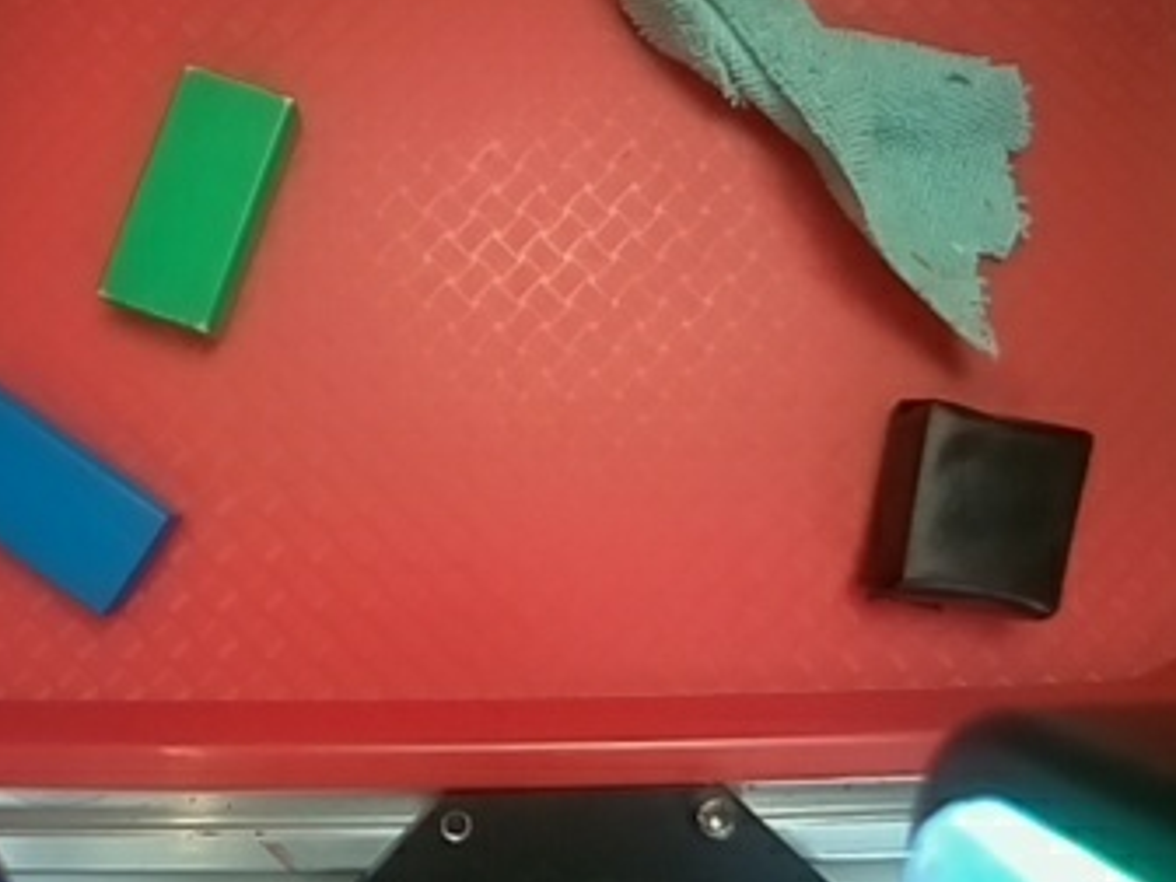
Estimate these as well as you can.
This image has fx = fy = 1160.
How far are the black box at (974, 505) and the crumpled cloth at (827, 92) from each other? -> About 10.4 cm.
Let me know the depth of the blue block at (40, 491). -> About 27.2 cm.
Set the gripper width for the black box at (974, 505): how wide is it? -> About 4.7 cm.
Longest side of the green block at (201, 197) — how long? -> About 6.1 cm.
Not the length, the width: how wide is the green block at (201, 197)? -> About 3.0 cm.
